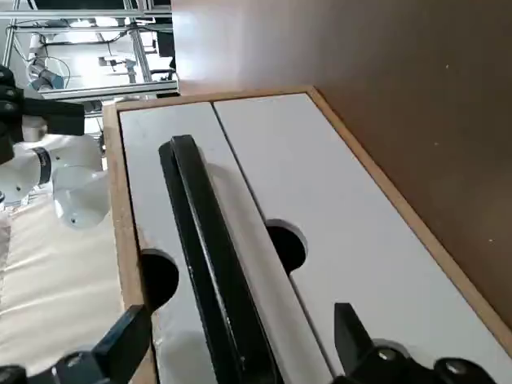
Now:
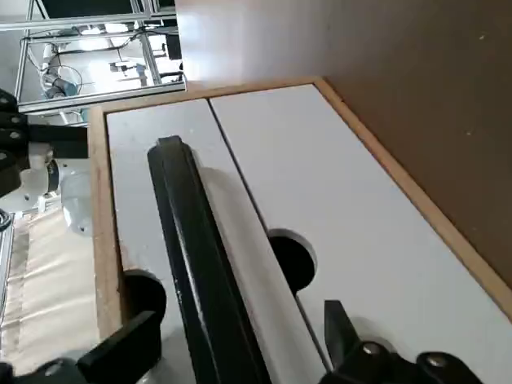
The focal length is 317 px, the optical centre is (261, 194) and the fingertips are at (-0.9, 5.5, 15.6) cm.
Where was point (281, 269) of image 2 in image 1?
[277, 254]
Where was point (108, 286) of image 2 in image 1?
[129, 262]
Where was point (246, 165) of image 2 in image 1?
[247, 163]
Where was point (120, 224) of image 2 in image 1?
[135, 210]
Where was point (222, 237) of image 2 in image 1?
[226, 224]
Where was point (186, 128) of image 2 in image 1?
[191, 128]
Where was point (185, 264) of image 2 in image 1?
[201, 245]
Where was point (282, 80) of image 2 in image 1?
[277, 87]
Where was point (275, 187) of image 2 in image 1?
[272, 184]
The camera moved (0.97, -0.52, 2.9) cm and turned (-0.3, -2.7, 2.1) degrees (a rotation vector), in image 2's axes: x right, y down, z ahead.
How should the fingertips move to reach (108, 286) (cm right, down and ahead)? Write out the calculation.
Match in image 1: (129, 262)
Lens distortion: small
Without the rotation = (129, 262) rotated by (0.3, 2.7, -2.1) degrees = (149, 263)
Parallax in x = 149 − 108 = 41 px
Pixels from centre = 149 − 261 = -112 px
Depth = (focal length × move right − pixels from centre × move ahead) ÷ parallax = (317 × 0.97 − (-112) × 2.9) ÷ 41 = (307.49 − (-324.8)) ÷ 41 = 632.29 ÷ 41 = 15.4 cm
Right of the camera = (x − centre x) × depth ÷ focal length = (108 − 261) × 15.4 ÷ 317 = -7.4 cm
Down from the camera = (y − centre y) × depth ÷ focal length = (286 − 194) × 15.4 ÷ 317 = 4.5 cm
From the fingertips = (right, down, depth) − fingertips = (-7.4, 4.5, 15.4) − (-0.9, 5.5, 15.6) = (-6.5, -1.0, -0.2) cm
Between the fingers? no
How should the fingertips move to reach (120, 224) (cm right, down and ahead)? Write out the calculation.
Match in image 1: (135, 210)
Lens distortion: small
Without the rotation = (135, 210) rotated by (0.3, 2.7, -2.1) degrees = (153, 212)
Parallax in x = 153 − 120 = 33 px
Pixels from centre = 153 − 261 = -108 px
Depth = (focal length × move right − pixels from centre × move ahead) ÷ parallax = (317 × 0.97 − (-108) × 2.9) ÷ 33 = (307.49 − (-313.2)) ÷ 33 = 620.69 ÷ 33 = 18.8 cm
Right of the camera = (x − centre x) × depth ÷ focal length = (120 − 261) × 18.8 ÷ 317 = -8.4 cm
Down from the camera = (y − centre y) × depth ÷ focal length = (224 − 194) × 18.8 ÷ 317 = 1.8 cm
From the fingertips = (right, down, depth) − fingertips = (-8.4, 1.8, 18.8) − (-0.9, 5.5, 15.6) = (-7.5, -3.7, 3.2) cm
Between the fingers? no
